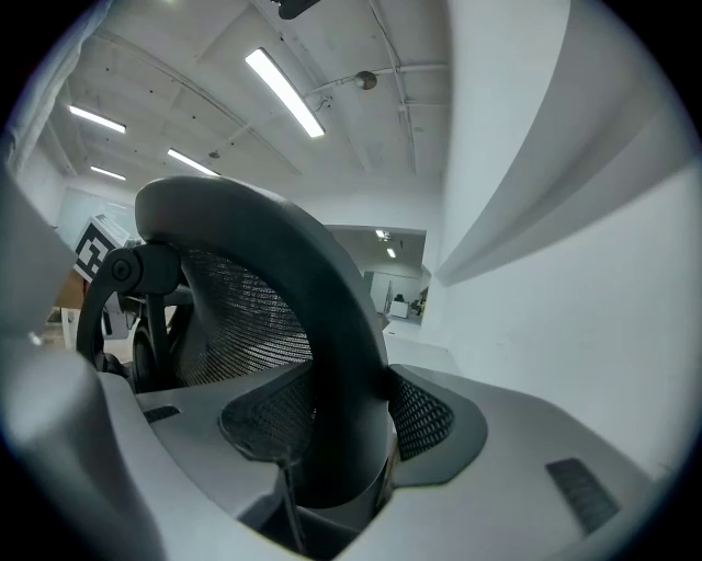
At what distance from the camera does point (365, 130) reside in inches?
70.36

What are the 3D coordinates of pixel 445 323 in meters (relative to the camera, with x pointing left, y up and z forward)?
(-0.913, -0.395, 1.496)

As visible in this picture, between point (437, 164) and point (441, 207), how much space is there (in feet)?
2.17

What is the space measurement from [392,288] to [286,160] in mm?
4657

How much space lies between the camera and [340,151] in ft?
7.81

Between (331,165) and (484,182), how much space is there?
3154mm

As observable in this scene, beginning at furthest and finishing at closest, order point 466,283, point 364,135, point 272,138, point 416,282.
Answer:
point 416,282 → point 272,138 → point 364,135 → point 466,283

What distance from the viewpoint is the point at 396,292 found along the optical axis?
5461 millimetres

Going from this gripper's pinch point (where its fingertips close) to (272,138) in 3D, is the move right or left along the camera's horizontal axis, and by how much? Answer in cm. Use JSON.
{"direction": "left", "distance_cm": 139.1}

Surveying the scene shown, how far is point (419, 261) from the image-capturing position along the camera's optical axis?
5.27 meters

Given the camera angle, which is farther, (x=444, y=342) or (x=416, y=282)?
(x=416, y=282)

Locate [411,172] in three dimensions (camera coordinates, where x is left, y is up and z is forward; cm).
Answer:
(-93.7, 179.8, 229.3)

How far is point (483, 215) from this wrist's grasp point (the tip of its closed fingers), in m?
0.69

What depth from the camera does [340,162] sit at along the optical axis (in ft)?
8.76

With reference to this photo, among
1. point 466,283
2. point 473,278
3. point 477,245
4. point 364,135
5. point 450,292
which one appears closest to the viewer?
point 477,245

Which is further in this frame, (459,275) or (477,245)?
(459,275)

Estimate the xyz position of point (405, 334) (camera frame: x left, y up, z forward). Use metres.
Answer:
(-0.512, -0.504, 1.565)

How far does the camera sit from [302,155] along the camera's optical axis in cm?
257.0

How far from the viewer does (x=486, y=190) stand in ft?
1.45

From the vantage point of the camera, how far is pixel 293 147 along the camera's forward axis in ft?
7.80

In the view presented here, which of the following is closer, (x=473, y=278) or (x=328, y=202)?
(x=473, y=278)

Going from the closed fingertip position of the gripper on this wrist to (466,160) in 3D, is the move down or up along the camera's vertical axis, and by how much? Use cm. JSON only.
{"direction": "up", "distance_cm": 75.1}

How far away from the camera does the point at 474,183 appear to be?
1.916 feet

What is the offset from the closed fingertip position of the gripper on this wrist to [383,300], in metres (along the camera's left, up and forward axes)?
(-1.033, -0.528, 5.534)

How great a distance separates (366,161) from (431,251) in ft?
5.89

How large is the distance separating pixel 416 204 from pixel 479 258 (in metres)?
1.76

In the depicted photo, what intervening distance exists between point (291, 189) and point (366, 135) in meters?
2.07
